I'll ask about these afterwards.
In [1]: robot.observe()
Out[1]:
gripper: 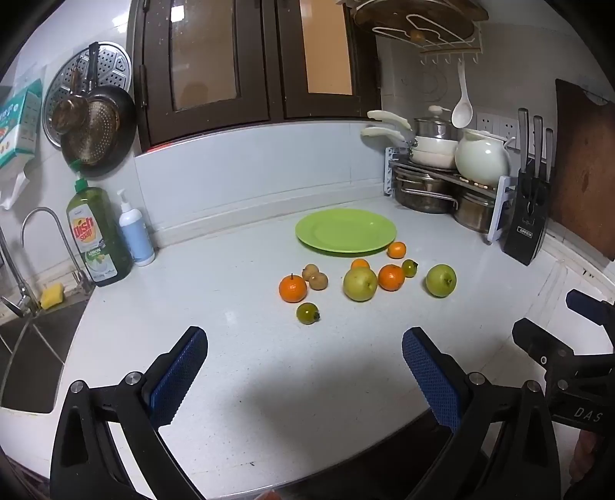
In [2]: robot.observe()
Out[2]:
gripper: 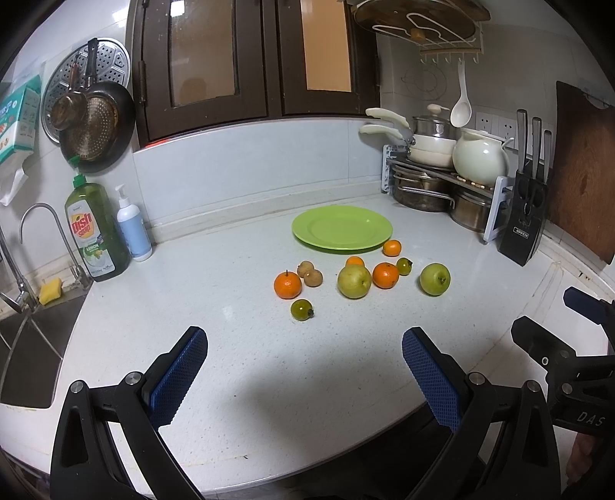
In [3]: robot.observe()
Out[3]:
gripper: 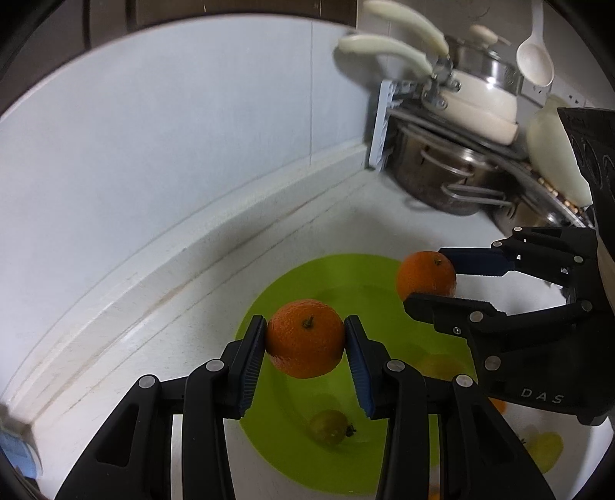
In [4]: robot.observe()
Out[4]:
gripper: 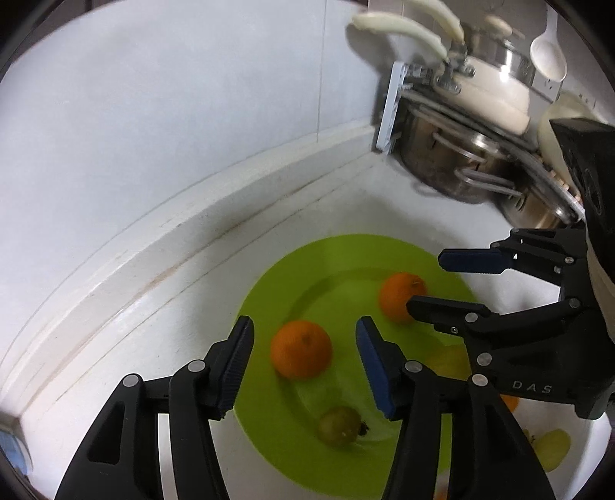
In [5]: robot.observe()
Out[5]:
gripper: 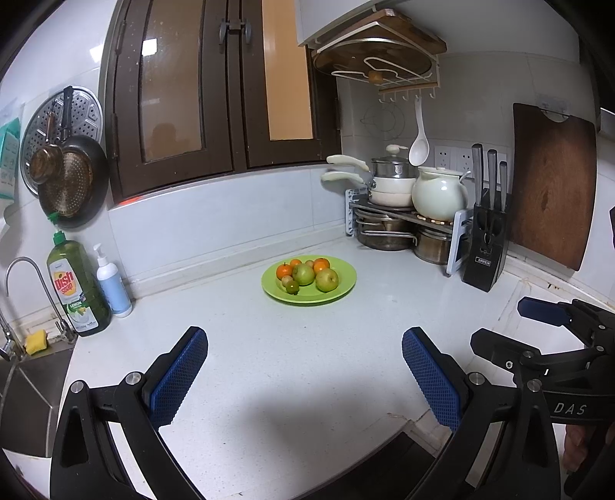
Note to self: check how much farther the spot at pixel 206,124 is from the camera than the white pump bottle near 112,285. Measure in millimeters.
Roughly 135 mm farther from the camera.

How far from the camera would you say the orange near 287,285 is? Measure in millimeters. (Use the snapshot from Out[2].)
The orange near 287,285 sits about 336 mm away.

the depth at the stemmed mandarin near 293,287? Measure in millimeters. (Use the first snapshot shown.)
That's 331 mm.

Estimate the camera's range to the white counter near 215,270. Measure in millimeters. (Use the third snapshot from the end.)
The white counter near 215,270 sits about 250 mm away.

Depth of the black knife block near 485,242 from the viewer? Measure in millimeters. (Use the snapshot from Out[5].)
I'd say 427 mm.

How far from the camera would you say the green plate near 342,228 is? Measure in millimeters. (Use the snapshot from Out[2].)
The depth is 526 mm.

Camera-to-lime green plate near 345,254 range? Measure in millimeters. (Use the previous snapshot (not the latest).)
Maybe 208 mm.

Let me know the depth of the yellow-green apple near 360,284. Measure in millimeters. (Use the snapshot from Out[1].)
Close to 315 mm.

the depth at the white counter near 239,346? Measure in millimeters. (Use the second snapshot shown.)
I'd say 279 mm.

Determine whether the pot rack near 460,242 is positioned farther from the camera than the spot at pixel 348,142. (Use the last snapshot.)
no

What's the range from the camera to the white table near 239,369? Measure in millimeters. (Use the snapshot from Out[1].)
Approximately 249 mm.

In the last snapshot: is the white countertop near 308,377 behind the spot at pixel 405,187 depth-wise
no

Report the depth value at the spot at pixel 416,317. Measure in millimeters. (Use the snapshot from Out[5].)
It's roughly 409 mm from the lens.

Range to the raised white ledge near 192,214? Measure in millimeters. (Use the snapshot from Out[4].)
Around 196 mm.

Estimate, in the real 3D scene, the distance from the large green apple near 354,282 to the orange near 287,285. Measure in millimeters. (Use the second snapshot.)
Straight line: 95 mm.

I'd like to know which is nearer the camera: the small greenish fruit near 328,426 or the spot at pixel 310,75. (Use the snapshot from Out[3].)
The small greenish fruit near 328,426 is nearer the lens.

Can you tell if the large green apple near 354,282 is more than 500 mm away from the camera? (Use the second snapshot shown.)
no

